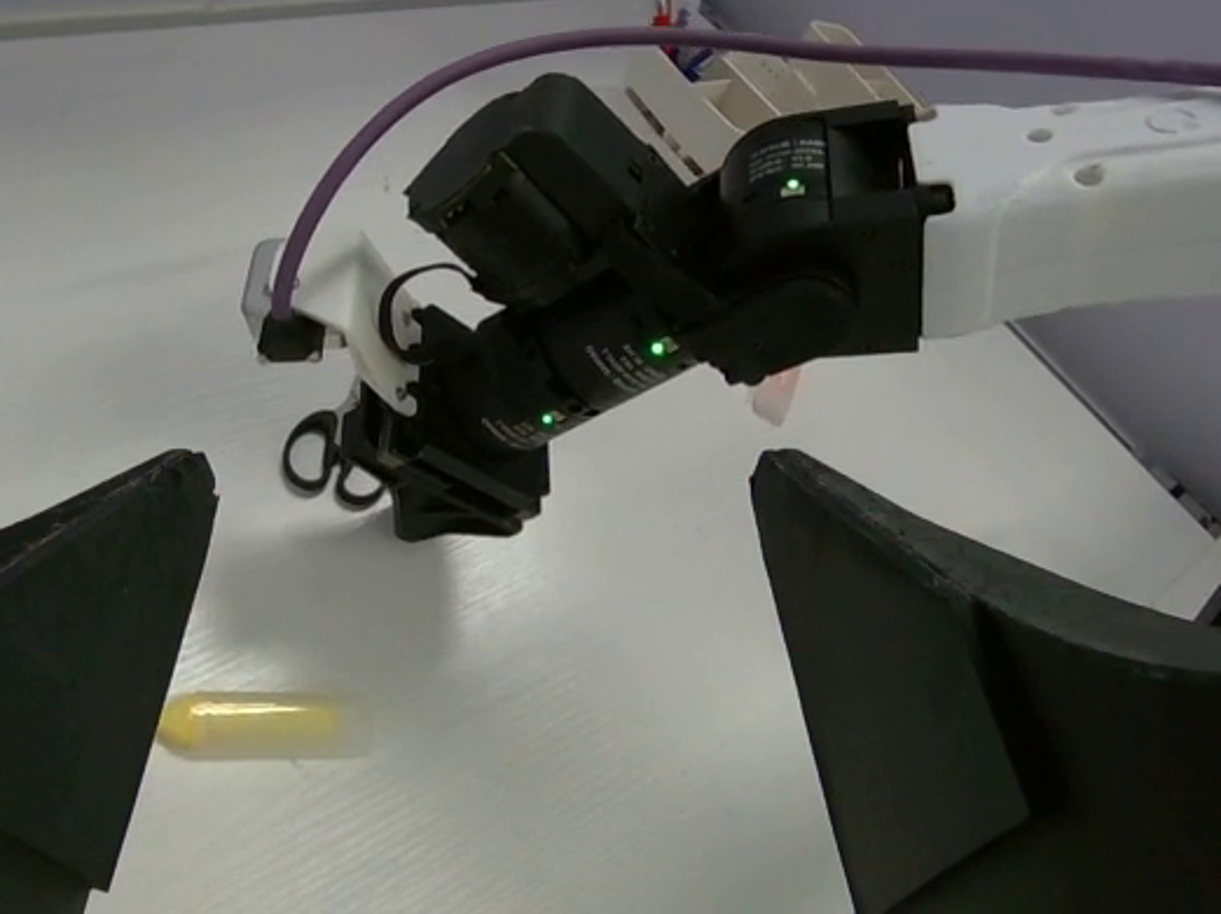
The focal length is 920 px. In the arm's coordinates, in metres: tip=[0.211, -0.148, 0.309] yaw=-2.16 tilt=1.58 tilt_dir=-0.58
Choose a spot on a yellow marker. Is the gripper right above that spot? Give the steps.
Yellow marker: pixel (207, 725)
Going straight down, the gripper lands at: (283, 858)
Gap right in the picture ≈ -0.041 m
Gap up in the picture ≈ 0.046 m
Picture right, in the arm's axes = (cos(yaw), sin(yaw)) = (cos(-2.16), sin(-2.16)) = (-0.556, -0.831)
Picture up, in the arm's axes = (-sin(yaw), cos(yaw)) = (0.831, -0.556)
Move = gap right × picture right + gap up × picture up = -0.041 × (-0.556, -0.831) + 0.046 × (0.831, -0.556) = (0.061, 0.008) m
Target = tip + move = (0.211, -0.148) + (0.061, 0.008) = (0.272, -0.140) m
Length of the move = √(0.061² + 0.008²) = 0.062 m
Lined up (within 0.02 m)? 0.062 ≥ 0.02, so no
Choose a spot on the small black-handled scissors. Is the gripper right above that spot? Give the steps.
Small black-handled scissors: pixel (319, 424)
Going straight down, the gripper lands at: (283, 858)
Gap right in the picture ≈ -0.014 m (as if seen from straight overhead; perspective puts the point's pixel right of the landing spot)
Gap up in the picture ≈ 0.210 m
Picture right, in the arm's axes = (cos(yaw), sin(yaw)) = (cos(-2.16), sin(-2.16)) = (-0.556, -0.831)
Picture up, in the arm's axes = (-sin(yaw), cos(yaw)) = (0.831, -0.556)
Move = gap right × picture right + gap up × picture up = -0.014 × (-0.556, -0.831) + 0.210 × (0.831, -0.556) = (0.182, -0.105) m
Target = tip + move = (0.211, -0.148) + (0.182, -0.105) = (0.393, -0.253) m
Length of the move = √(0.182² + (-0.105)²) = 0.210 m
Lined up (within 0.02 m)? 0.210 ≥ 0.02, so no
